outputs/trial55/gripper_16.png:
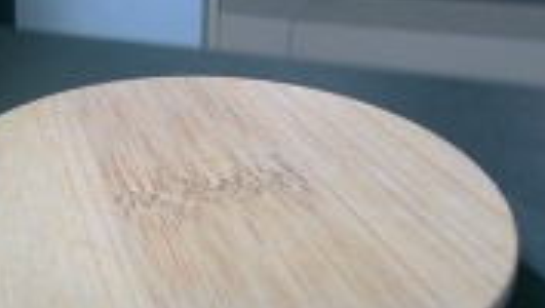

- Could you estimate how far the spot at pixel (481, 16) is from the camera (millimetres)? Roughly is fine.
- approximately 1517 millimetres
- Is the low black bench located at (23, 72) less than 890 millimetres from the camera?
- yes
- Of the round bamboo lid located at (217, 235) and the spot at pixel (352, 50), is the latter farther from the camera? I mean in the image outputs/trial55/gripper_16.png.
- yes
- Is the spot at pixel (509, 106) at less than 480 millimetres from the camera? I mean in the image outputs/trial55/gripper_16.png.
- yes
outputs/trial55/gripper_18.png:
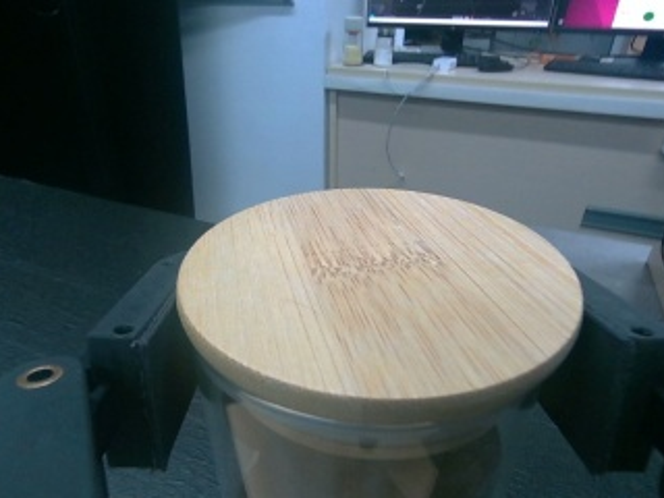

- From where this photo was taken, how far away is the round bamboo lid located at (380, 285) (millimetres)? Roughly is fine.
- approximately 71 millimetres
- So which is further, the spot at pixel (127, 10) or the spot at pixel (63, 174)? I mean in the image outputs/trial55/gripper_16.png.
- the spot at pixel (127, 10)
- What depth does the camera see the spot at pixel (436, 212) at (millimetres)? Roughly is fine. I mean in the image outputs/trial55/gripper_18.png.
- approximately 94 millimetres
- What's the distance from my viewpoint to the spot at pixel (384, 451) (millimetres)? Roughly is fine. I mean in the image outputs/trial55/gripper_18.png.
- approximately 57 millimetres
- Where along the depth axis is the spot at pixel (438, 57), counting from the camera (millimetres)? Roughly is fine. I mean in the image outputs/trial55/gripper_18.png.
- approximately 1434 millimetres
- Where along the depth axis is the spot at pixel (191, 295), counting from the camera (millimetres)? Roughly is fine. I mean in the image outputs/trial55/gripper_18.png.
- approximately 68 millimetres
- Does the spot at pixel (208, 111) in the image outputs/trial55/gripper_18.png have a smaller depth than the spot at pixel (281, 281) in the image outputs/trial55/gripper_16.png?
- no
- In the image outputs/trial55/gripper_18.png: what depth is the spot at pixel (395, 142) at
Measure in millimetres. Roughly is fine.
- approximately 1467 millimetres
